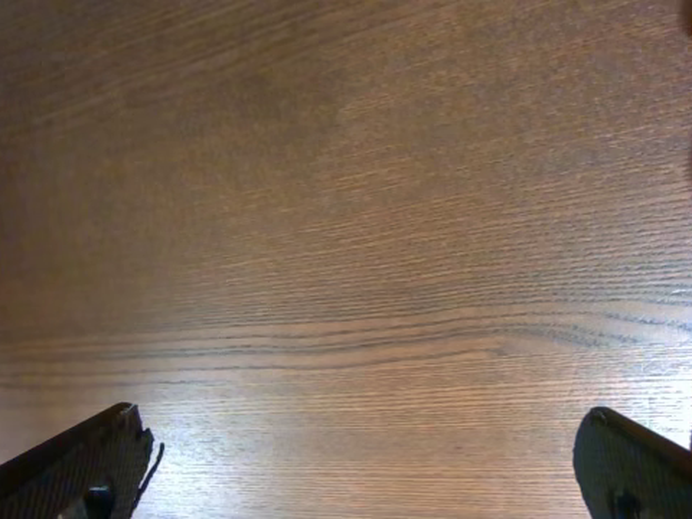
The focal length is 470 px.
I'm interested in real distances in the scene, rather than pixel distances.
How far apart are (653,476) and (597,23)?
0.636 ft

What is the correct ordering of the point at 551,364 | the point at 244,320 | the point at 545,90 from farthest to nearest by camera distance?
the point at 244,320
the point at 551,364
the point at 545,90

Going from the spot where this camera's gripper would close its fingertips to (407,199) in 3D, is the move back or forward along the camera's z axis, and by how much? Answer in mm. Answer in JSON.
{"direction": "forward", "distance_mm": 143}

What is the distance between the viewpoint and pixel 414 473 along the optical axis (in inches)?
10.70

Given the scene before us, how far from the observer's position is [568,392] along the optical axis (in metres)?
0.234

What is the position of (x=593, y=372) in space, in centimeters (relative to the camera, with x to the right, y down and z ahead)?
(12.3, 5.6, 22.8)

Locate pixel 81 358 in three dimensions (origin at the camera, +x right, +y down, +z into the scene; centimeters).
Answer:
(-18.6, 6.9, 33.3)

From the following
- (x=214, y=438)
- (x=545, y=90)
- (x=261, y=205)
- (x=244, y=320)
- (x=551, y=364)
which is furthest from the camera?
(x=214, y=438)

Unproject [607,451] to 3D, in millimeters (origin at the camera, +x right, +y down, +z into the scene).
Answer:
(48, 35, 83)

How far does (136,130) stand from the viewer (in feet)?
0.910

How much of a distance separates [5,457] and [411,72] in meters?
0.427

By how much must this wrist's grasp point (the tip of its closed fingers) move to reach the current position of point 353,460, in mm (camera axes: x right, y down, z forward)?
(2, 87, 188)

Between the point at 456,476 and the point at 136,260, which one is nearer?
the point at 456,476

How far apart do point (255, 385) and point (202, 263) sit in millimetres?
82

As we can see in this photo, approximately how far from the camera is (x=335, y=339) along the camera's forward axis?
0.268 m

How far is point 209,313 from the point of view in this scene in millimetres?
290

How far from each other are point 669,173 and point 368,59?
14.7cm

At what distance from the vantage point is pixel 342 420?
279 mm

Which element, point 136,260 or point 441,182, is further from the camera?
point 136,260

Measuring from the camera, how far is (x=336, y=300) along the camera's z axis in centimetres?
26.2

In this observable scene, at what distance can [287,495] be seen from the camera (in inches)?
11.97

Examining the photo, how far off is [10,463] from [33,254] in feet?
1.006

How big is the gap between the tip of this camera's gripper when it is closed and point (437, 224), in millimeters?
156

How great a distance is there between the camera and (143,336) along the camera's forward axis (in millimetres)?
311

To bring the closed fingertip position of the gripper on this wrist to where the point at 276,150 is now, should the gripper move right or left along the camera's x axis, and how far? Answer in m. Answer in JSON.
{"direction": "left", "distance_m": 0.040}

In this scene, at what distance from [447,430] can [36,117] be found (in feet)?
1.032

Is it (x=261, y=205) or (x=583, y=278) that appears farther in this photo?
(x=261, y=205)
